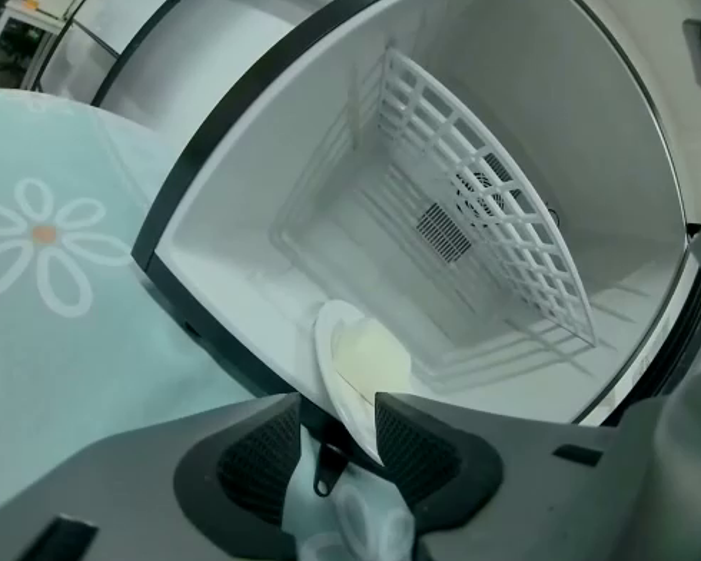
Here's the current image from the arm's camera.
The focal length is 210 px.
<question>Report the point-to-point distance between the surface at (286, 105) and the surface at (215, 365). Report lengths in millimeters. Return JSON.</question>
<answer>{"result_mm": 166}</answer>
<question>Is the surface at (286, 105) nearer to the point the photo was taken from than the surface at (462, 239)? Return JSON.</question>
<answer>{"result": true}</answer>
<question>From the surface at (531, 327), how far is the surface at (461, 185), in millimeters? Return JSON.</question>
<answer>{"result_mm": 206}</answer>
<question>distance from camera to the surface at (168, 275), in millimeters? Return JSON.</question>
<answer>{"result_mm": 103}</answer>
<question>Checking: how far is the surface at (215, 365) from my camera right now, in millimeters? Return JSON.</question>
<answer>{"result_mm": 128}</answer>
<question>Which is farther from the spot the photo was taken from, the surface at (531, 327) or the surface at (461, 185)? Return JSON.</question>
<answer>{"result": "surface at (531, 327)"}</answer>
